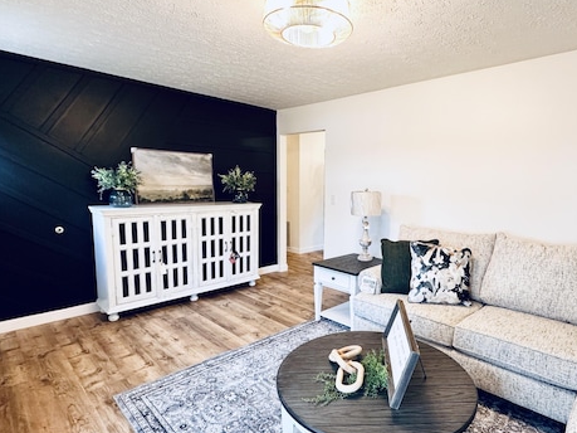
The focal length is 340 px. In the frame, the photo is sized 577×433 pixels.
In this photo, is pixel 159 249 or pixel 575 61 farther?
pixel 159 249

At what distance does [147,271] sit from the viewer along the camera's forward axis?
370cm

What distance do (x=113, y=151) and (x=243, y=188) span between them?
143 centimetres

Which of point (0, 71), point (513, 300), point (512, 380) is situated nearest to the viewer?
point (512, 380)

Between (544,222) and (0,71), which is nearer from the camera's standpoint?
(544,222)

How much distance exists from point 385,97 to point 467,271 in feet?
6.71

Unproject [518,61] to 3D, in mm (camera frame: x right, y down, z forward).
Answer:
(1850, -1244, 2583)

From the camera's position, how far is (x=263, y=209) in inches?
200

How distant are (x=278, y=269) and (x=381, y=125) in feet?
8.85

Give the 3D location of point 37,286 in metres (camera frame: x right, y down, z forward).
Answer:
(-2.30, 0.66, 3.51)

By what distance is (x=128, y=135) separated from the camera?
3.91 m

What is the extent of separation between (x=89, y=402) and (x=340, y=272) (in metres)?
2.01

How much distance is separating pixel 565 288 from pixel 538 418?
0.83m

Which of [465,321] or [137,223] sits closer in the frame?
[465,321]

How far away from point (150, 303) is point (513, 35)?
3.92 m

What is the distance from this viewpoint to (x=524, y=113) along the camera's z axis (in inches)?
102

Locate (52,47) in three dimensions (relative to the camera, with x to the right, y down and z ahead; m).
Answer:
(-1.81, -1.31, 2.98)

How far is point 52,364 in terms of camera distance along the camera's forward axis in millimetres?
2782

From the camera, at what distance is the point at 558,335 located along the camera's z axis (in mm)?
1878

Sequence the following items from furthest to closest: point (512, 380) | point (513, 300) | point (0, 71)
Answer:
point (0, 71) > point (513, 300) > point (512, 380)

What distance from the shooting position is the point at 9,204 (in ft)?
11.0

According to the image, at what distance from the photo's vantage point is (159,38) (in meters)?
2.62

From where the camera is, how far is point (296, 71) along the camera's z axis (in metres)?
3.16
